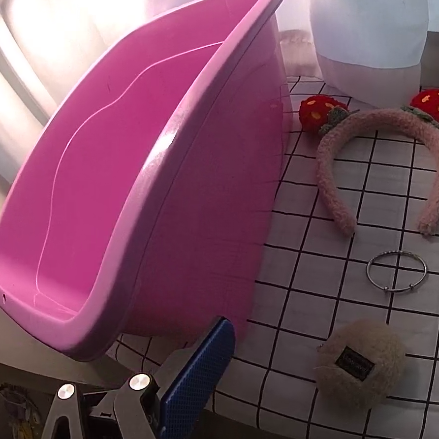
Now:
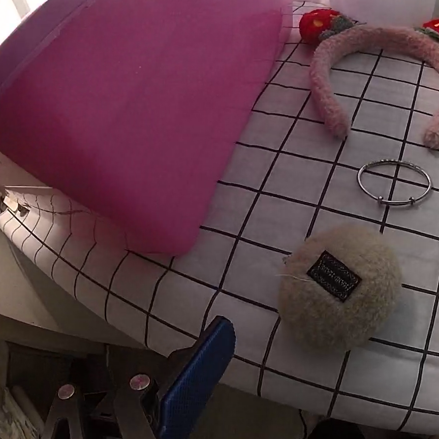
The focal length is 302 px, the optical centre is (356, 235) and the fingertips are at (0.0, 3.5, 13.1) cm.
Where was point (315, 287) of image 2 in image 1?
[342, 372]
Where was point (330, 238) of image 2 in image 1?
[349, 334]
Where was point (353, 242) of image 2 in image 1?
[366, 336]
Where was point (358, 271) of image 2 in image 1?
[371, 358]
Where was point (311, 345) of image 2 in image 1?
[343, 408]
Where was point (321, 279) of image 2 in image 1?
[346, 367]
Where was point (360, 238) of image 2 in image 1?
[372, 332]
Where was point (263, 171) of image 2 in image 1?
[290, 270]
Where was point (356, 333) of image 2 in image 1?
[374, 398]
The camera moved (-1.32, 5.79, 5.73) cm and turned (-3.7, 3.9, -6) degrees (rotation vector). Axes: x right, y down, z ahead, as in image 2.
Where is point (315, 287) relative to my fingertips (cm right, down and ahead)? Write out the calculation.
Same point in image 1: (342, 372)
Lens distortion: too large to triangulate
Depth ≈ 15.4 cm
Right of the camera = (x − centre x) × depth ÷ focal length = (315 − 356) × 15.4 ÷ 302 = -2.1 cm
Down from the camera = (y − centre y) × depth ÷ focal length = (287 − 235) × 15.4 ÷ 302 = 2.7 cm
From the fingertips = (right, down, depth) − fingertips = (-2.1, 2.7, 15.4) − (0.0, 3.5, 13.1) = (-2.1, -0.8, 2.3) cm
Between the fingers? no
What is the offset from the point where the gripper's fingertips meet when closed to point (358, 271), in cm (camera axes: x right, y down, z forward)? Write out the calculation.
Same point in image 1: (371, 358)
Lens distortion: too large to triangulate
Depth ≈ 15.7 cm
Right of the camera = (x − centre x) × depth ÷ focal length = (358 − 356) × 15.7 ÷ 302 = 0.1 cm
Down from the camera = (y − centre y) × depth ÷ focal length = (271 − 235) × 15.7 ÷ 302 = 1.9 cm
From the fingertips = (right, down, depth) − fingertips = (0.1, 1.9, 15.7) − (0.0, 3.5, 13.1) = (0.1, -1.6, 2.6) cm
Between the fingers? no
